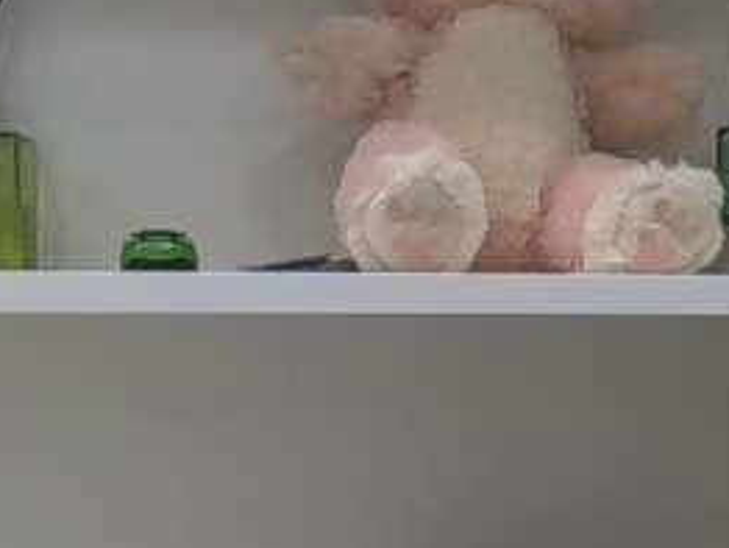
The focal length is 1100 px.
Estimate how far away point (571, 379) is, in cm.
74.1
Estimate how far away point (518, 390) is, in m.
0.739
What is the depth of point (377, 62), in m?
0.608
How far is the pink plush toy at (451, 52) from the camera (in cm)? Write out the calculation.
True size ≈ 22.7 cm
Edge pixels: (287, 52), (683, 52)
Size in pixels = 683 − 287 = 396 px
Depth = focal length × true size ÷ size in pixels = 1100 × 22.7 ÷ 396 = 63.1 cm
